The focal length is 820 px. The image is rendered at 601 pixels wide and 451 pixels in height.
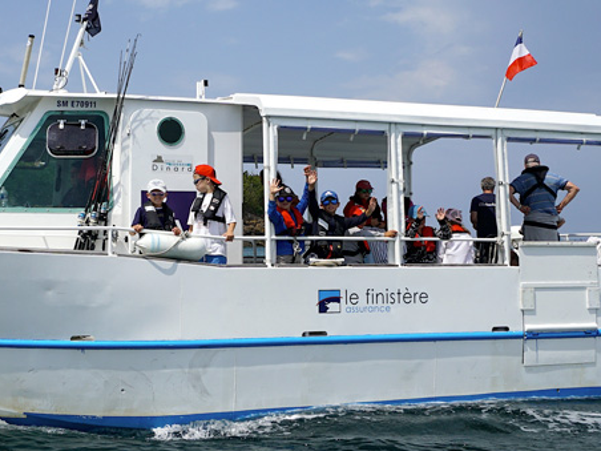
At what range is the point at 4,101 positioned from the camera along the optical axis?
27.1 feet

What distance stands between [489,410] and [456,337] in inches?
36.4

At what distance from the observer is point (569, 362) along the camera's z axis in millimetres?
9531

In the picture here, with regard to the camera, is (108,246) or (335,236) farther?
(335,236)

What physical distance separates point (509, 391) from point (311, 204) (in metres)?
2.87

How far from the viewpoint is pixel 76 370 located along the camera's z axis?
7478 millimetres

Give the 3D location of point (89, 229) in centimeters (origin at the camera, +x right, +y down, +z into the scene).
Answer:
(-193, 4, 737)

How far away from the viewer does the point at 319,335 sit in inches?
327

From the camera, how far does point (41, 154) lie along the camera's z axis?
8.26 meters

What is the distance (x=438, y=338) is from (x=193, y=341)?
8.63ft

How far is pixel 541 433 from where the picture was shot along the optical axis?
875 cm

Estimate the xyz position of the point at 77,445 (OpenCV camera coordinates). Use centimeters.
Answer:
(-200, 195, 735)

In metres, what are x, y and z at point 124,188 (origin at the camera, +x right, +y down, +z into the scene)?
(-1.85, -0.39, 8.44)

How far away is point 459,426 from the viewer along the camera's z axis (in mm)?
8684

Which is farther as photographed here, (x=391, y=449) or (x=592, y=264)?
(x=592, y=264)

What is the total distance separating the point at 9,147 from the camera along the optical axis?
27.0ft

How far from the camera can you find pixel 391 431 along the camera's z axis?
27.4 feet

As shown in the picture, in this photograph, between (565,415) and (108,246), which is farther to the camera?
(565,415)

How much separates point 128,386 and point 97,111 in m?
2.85

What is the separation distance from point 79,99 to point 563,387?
609 centimetres

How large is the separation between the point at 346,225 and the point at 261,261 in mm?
1034
